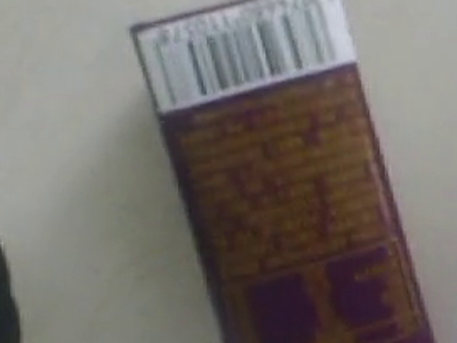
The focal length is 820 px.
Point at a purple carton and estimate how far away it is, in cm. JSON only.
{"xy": [254, 78], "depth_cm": 12.1}
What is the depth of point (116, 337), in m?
0.174
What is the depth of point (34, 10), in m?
0.169
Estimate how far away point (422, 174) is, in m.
0.173
